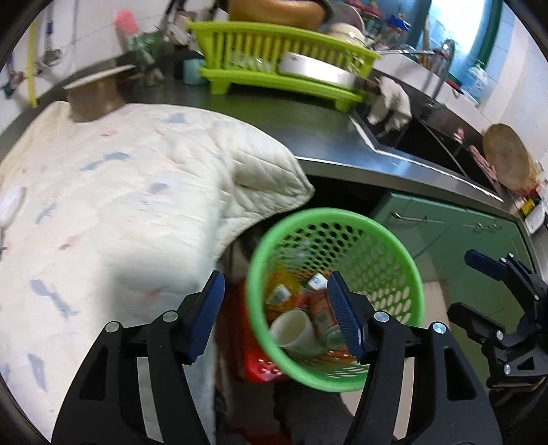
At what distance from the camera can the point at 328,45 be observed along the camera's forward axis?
0.306m

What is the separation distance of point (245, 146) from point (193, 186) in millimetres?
103

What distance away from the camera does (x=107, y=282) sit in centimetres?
13.6

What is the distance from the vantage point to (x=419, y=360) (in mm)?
54

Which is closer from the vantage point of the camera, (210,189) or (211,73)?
(210,189)

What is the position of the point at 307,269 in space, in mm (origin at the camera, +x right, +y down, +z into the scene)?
(68, 105, 445)

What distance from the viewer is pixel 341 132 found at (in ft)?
1.233

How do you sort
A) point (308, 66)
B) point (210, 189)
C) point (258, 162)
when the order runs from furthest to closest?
point (308, 66), point (258, 162), point (210, 189)

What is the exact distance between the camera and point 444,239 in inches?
21.58

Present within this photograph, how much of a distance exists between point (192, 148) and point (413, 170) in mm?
405

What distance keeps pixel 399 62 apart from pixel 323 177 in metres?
0.681

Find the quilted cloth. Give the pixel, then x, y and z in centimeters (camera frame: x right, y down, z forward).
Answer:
[113,192], at (-19.0, -3.4, 19.2)

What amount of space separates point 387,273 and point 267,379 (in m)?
0.331

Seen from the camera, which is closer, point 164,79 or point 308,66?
point 308,66

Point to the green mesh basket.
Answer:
[394,253]

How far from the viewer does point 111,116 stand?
29.6 centimetres

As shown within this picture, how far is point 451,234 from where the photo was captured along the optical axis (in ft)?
1.733

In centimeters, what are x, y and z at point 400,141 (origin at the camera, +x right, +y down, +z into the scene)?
(54.0, -34.7, 75.2)

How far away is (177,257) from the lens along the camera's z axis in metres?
0.169
